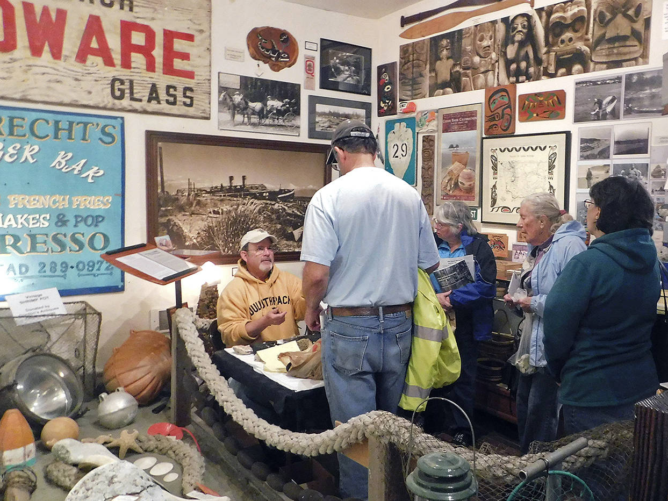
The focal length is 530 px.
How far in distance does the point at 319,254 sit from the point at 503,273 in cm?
225

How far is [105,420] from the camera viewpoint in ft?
11.2

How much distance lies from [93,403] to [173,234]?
1422 mm

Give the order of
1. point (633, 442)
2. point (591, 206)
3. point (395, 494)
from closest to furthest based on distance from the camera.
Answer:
point (633, 442) → point (395, 494) → point (591, 206)

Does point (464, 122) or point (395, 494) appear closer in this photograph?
point (395, 494)

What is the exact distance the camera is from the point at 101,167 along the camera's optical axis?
404 cm

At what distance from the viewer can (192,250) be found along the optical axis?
14.7 feet

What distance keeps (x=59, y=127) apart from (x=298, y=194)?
6.81ft

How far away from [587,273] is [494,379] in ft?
6.66

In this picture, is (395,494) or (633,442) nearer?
(633,442)

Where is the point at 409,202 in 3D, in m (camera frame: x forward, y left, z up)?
(2.50, -0.35, 0.23)

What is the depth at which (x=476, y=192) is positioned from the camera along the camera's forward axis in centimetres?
445

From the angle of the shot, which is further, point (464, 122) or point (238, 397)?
point (464, 122)

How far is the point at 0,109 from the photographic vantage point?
3.66 m

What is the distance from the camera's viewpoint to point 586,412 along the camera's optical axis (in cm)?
223

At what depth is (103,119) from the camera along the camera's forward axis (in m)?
4.04

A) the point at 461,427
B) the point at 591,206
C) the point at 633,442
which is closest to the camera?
the point at 633,442

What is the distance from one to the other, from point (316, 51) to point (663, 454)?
4.57 metres

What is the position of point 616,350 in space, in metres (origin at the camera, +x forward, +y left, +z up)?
(2.16, -1.14, -0.40)

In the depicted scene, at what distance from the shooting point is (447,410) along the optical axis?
3.90m

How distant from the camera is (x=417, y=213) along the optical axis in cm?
255

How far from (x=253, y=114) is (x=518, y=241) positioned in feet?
8.22

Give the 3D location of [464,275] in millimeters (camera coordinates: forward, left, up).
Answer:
(3091, -758, -145)
